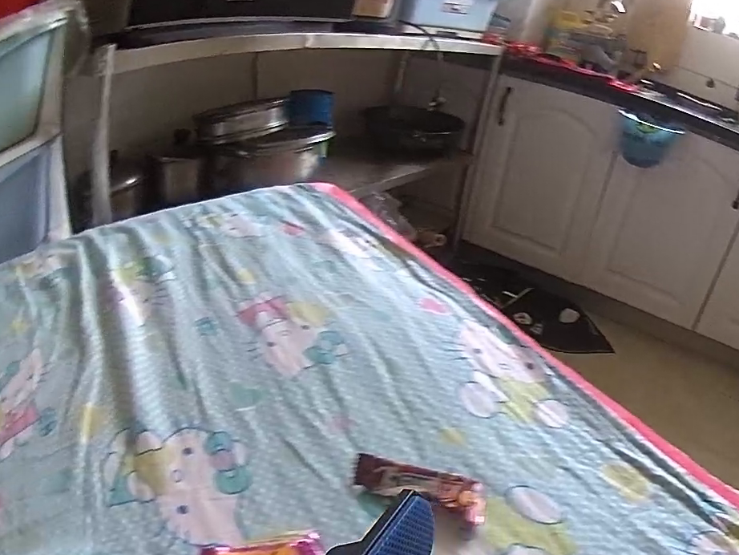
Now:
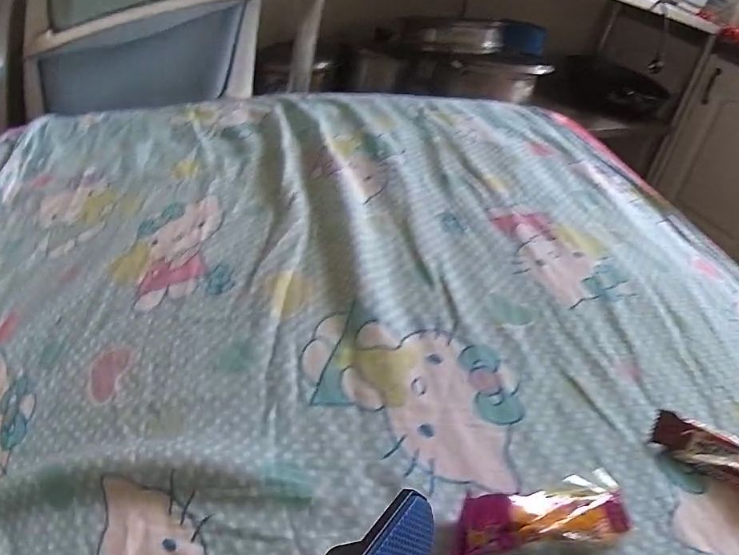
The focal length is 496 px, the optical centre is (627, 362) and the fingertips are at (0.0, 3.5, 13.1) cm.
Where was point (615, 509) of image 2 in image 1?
[307, 548]
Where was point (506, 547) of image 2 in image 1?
out of view
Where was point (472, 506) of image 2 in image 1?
out of view
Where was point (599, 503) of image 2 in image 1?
[292, 544]
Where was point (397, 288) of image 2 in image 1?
[162, 397]
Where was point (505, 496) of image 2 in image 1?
[213, 548]
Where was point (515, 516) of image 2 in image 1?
out of view
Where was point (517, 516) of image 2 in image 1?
out of view
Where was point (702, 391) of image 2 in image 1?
[407, 427]
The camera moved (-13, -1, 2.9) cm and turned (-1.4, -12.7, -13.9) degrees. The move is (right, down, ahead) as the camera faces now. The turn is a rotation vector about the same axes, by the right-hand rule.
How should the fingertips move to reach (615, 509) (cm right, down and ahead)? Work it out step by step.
Match in image 1: (307, 548)
Lens distortion: too large to triangulate
Estimated depth ≈ 21.2 cm
Right of the camera ≈ -0.5 cm
Down from the camera ≈ 6.5 cm
From the fingertips = (right, down, depth) - fingertips = (-0.5, 6.5, 21.2) - (0.0, 3.5, 13.1) = (-0.5, 3.0, 8.1) cm
Between the fingers? no
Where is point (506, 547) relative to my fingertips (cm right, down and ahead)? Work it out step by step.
Match in image 1: out of view, so can't triangulate
Estimated depth ≈ 17.6 cm
Right of the camera ≈ -4.6 cm
Down from the camera ≈ 7.0 cm
From the fingertips = (right, down, depth) - fingertips = (-4.6, 7.0, 17.6) - (0.0, 3.5, 13.1) = (-4.6, 3.5, 4.5) cm
Between the fingers? no
